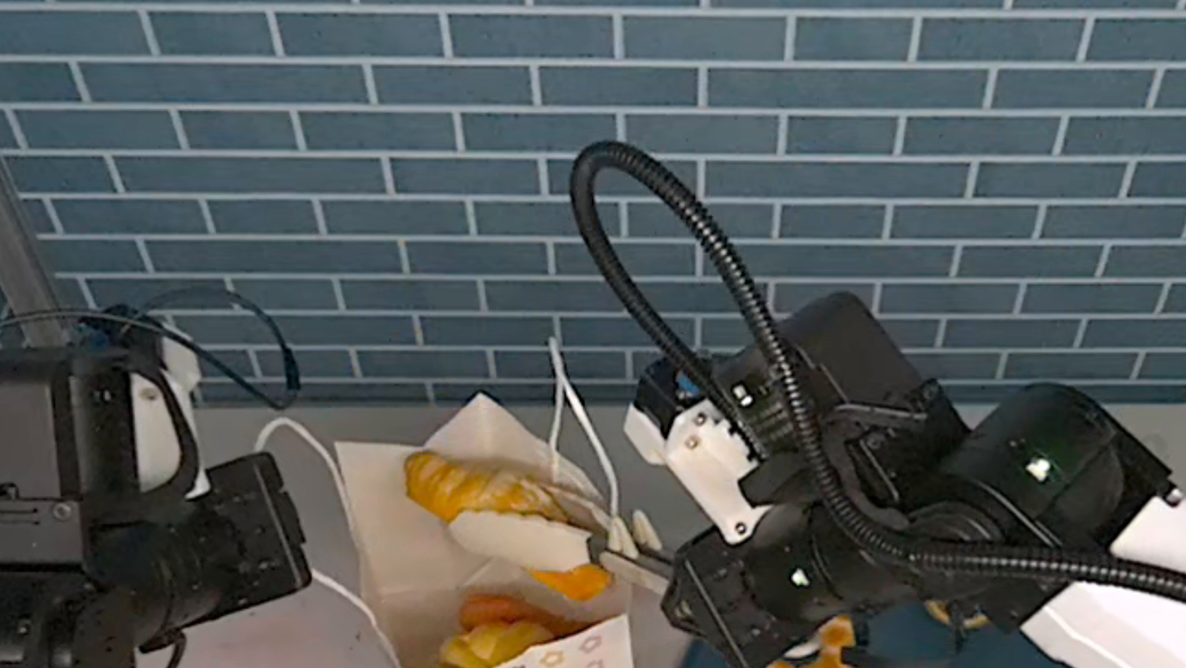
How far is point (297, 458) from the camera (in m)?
0.76
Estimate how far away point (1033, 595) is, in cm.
48.5
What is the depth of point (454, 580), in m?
0.97
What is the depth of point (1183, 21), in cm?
98.7
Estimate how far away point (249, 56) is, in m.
1.02
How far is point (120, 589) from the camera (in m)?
0.51
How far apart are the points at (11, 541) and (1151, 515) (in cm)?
41.8
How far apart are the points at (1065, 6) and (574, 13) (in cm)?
35.5
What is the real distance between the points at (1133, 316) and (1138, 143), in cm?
18.1
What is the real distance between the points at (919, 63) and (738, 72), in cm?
13.5
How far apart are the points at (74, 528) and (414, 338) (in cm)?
76.2
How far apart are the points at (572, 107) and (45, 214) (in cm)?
45.9
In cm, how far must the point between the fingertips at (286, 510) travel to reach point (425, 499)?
10.5
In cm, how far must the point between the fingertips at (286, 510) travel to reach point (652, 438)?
21.1
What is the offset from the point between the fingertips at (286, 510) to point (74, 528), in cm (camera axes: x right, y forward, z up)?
-1.2, -22.3, -1.0
